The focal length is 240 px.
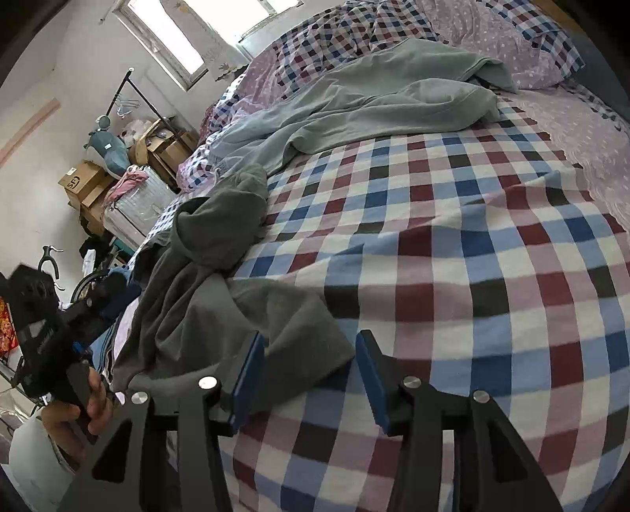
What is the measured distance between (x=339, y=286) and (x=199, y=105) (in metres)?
1.703

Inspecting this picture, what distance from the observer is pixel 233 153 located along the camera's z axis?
583mm

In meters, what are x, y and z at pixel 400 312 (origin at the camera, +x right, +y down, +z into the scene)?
(0.057, 0.025, 0.144)

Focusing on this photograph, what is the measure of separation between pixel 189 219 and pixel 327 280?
187 mm

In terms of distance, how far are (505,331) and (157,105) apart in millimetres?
2050

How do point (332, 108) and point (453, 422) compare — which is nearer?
point (453, 422)

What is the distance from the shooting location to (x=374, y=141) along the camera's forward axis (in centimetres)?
31.5

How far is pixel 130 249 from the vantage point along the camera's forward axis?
53.39 inches

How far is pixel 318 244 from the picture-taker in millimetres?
220

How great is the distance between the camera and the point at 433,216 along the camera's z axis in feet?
0.642

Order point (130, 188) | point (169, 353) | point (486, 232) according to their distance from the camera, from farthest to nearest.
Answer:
point (130, 188) → point (169, 353) → point (486, 232)

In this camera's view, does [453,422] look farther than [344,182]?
No

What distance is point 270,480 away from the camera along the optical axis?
116mm

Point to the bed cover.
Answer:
(473, 244)

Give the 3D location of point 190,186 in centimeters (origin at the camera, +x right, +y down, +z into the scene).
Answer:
(-45.2, -32.7, 78.9)

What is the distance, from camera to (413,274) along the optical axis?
0.151 metres

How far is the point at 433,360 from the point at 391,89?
0.560m

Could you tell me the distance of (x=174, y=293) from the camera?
9.67 inches

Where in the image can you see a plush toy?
(110, 154)
